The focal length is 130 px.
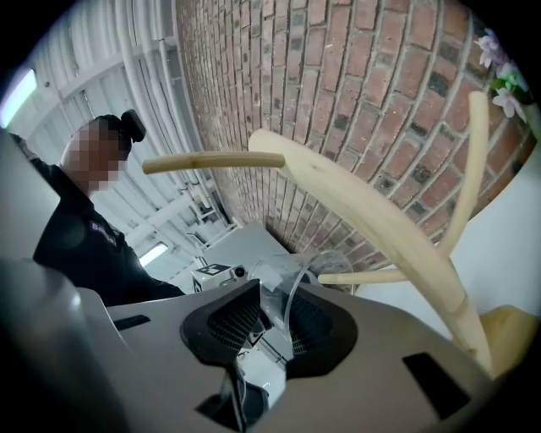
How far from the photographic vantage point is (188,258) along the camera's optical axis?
9.264ft

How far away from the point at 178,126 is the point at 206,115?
386mm

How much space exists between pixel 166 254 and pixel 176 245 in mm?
785

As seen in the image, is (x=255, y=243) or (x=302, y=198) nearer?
(x=302, y=198)

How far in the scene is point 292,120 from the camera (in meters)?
0.364

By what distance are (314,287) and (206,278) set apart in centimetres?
17.2

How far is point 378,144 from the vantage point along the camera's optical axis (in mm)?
226

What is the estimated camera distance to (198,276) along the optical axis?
18.9cm

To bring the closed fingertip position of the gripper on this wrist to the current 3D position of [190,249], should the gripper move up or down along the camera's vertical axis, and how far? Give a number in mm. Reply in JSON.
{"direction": "down", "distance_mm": 662}

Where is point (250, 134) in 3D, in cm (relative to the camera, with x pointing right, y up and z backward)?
(-9.9, 41.2, -56.3)

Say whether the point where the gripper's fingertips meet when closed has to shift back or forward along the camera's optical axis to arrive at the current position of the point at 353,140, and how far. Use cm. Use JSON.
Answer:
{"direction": "forward", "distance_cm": 16.2}

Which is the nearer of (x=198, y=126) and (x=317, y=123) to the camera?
(x=317, y=123)

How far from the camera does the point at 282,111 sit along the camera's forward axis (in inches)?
14.29

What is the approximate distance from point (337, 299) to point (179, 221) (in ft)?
8.594

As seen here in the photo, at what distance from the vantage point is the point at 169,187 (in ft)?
5.172

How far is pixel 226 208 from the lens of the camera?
2.064m

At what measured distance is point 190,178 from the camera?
136.2 centimetres

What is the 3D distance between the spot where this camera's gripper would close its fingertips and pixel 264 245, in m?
0.797

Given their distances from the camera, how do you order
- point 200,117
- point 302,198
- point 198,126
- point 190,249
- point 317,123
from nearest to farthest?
point 317,123 → point 302,198 → point 200,117 → point 198,126 → point 190,249

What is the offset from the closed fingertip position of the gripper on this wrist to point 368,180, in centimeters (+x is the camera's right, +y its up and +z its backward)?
(27.7, 15.8, -19.2)

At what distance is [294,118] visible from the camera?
353 mm

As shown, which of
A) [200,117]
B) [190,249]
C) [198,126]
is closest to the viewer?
[200,117]

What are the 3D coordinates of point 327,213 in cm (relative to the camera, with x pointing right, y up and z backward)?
(22.9, 2.0, -49.3)

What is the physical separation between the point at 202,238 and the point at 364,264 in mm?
2541

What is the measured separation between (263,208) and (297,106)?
2.305ft

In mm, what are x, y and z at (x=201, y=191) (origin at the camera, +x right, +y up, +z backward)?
(-923, 361, -1578)

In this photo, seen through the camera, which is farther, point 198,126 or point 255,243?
point 198,126
